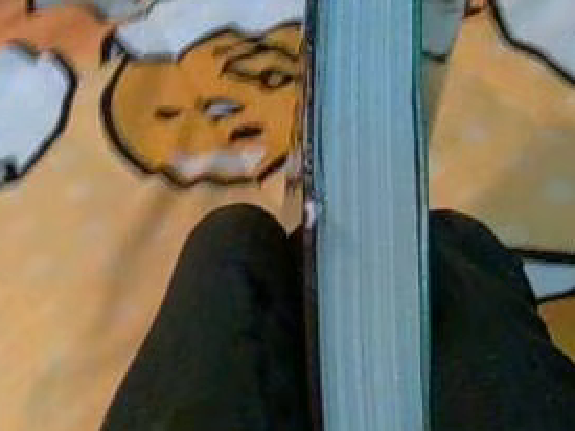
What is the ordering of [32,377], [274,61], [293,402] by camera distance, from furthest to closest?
[274,61] → [32,377] → [293,402]

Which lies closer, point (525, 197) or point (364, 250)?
point (364, 250)

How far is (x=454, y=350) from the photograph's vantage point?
0.066 metres

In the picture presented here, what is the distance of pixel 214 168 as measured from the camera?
34.3 cm

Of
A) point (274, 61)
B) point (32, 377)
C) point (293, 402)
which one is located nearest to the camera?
point (293, 402)

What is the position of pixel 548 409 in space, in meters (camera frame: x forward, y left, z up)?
(0.063, -0.019, -0.014)

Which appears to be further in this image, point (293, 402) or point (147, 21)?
point (147, 21)

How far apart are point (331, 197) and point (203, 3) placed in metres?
0.401

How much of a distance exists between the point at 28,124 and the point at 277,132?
0.118 metres

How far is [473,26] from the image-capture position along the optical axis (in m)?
0.388

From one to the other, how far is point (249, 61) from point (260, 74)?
0.013m

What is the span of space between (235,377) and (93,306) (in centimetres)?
23.7

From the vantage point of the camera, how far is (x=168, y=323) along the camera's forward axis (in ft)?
0.229

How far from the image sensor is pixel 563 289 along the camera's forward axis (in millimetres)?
264

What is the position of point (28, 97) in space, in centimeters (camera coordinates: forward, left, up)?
(39.9, 12.5, 5.7)

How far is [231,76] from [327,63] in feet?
1.088

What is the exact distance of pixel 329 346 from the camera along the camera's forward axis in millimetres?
65

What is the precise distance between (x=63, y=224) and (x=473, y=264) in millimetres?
273

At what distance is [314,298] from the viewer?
6.6cm

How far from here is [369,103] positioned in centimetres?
6.6

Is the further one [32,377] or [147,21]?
[147,21]

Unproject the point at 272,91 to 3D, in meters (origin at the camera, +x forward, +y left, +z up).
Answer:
(0.378, 0.007, 0.056)

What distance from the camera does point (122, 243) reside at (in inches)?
12.29
